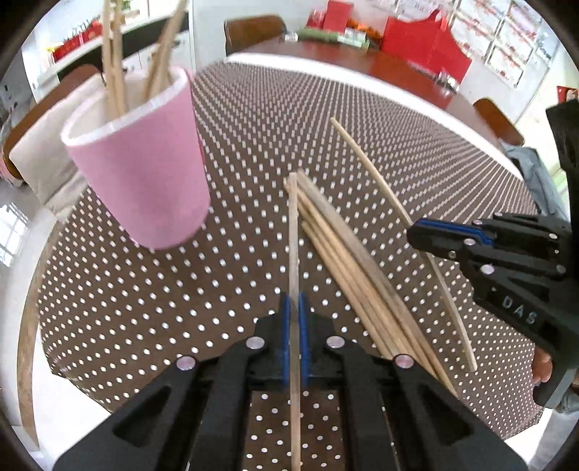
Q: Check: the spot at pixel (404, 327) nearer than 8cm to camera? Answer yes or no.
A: no
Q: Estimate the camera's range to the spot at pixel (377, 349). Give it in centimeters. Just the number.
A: 13
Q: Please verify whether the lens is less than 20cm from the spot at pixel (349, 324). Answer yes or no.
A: yes
